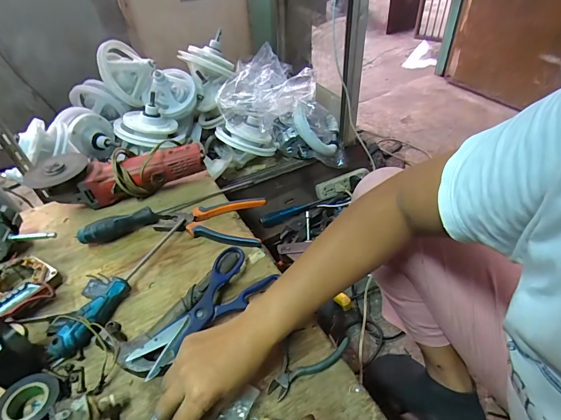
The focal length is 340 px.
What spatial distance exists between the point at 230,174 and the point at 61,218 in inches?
16.94

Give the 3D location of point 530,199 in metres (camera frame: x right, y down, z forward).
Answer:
(0.179, -0.008, 0.228)

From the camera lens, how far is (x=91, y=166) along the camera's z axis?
62.2 centimetres

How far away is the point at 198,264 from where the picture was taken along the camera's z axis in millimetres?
533

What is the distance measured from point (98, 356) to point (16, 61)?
3.322ft

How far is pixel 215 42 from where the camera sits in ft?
3.00

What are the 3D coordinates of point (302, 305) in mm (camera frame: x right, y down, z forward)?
(25, 105, 370)

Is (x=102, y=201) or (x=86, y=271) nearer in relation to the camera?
(x=86, y=271)

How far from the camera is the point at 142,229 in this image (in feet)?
1.94

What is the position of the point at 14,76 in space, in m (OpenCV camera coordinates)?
(-0.658, -0.333, 0.889)

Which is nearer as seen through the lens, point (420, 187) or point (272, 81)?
point (420, 187)

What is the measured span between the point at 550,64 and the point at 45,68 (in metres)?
1.88

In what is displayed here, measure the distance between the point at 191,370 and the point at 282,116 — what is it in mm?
687

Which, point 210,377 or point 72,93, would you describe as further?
point 72,93

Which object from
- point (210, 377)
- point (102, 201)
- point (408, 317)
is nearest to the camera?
point (210, 377)

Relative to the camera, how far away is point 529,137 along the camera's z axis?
0.22 m

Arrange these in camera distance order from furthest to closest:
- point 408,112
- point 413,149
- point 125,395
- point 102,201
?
point 408,112
point 413,149
point 102,201
point 125,395

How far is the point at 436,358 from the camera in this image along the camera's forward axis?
0.54m

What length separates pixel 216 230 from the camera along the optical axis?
58.0 centimetres

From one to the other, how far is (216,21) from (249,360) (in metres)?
1.20

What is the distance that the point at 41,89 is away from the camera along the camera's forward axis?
1.11 meters

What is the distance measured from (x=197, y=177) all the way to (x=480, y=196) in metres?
0.54

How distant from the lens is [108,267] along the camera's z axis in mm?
542
